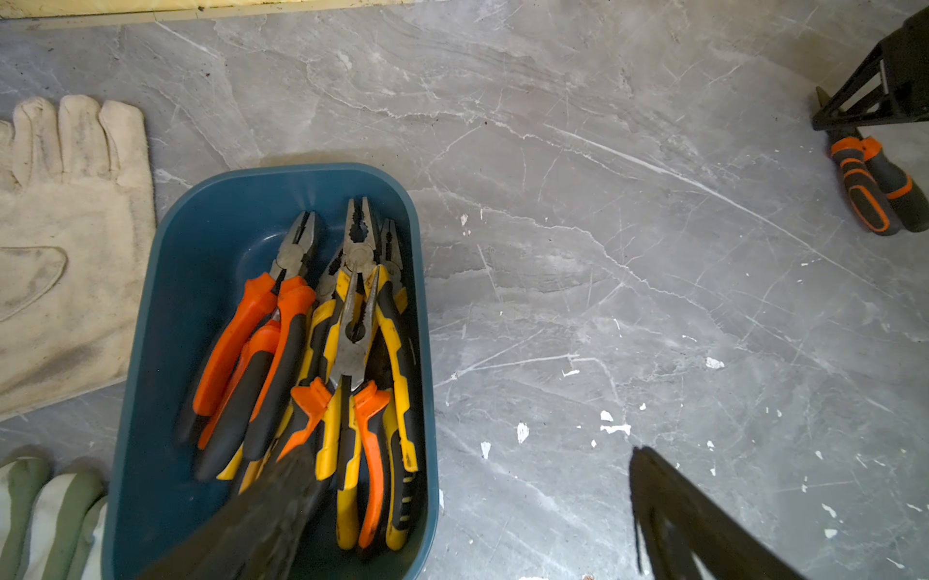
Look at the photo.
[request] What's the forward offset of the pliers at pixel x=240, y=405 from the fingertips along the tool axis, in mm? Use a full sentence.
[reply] The pliers at pixel x=240, y=405 lies ahead of the gripper tips, along the gripper axis, by 76 mm.
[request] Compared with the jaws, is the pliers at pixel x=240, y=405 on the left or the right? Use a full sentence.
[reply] For alignment with the pliers at pixel x=240, y=405, the direction of travel is left.
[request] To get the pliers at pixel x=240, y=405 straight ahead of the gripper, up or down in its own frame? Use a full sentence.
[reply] To aim directly at the pliers at pixel x=240, y=405, the end effector must shift, in its own frame, down.
